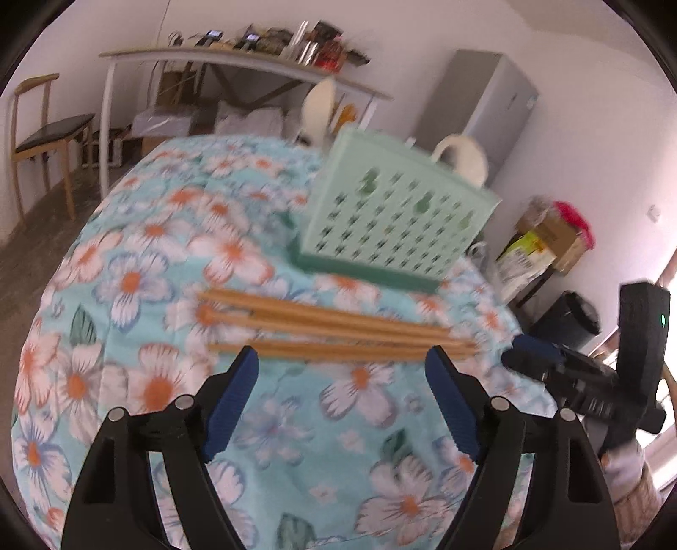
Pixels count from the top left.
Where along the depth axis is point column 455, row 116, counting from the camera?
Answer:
1583 mm
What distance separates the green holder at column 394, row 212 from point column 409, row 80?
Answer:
2302 mm
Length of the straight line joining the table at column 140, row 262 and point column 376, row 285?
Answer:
220 mm
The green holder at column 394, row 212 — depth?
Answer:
222 mm
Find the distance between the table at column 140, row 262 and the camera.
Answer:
160 mm
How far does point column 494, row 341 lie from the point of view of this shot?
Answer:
284 mm
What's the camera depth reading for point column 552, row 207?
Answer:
1210 mm
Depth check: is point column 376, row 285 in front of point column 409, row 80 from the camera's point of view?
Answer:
Yep
